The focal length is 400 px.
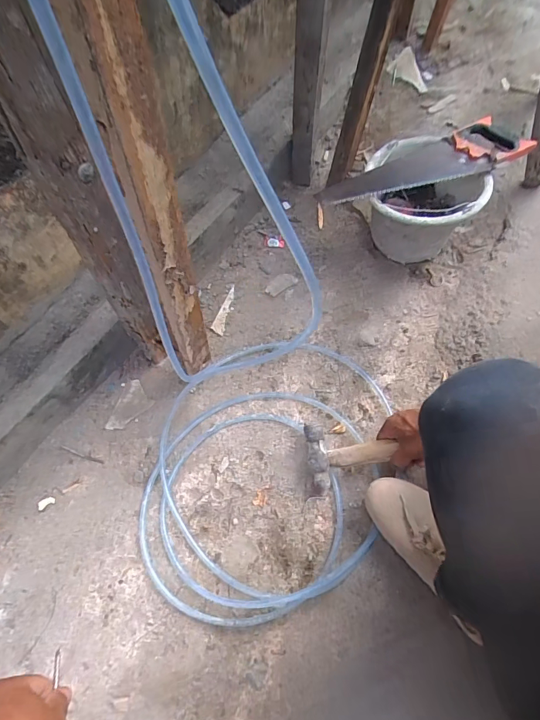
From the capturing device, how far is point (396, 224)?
31.73 inches

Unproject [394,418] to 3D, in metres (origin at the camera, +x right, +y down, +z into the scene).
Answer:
(0.199, 0.093, 0.636)

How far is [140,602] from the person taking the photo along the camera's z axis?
597 mm

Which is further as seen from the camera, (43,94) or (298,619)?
(298,619)

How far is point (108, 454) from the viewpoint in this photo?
0.714 metres

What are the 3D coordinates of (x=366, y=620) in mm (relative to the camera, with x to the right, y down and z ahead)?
(140, 378, 579)

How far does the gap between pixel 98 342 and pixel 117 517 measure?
0.295m

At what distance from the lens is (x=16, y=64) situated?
34.5cm

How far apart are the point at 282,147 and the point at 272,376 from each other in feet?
1.885

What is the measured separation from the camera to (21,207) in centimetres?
56.4

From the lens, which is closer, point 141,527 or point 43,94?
point 43,94

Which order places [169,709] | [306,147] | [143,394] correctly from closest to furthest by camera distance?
[169,709]
[143,394]
[306,147]

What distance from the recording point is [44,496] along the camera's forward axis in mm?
673

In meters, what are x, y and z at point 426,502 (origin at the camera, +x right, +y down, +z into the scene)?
(0.231, 0.209, 0.586)

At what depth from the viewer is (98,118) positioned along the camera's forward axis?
31.7 centimetres

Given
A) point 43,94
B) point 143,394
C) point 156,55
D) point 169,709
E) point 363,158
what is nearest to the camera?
point 43,94

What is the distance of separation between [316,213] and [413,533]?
788 mm

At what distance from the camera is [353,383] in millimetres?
791

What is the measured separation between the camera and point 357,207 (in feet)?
3.338

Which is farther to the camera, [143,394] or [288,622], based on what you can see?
[143,394]

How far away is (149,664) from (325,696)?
0.247 m

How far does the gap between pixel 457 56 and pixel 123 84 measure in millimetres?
1533

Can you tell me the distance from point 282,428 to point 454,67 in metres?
1.383
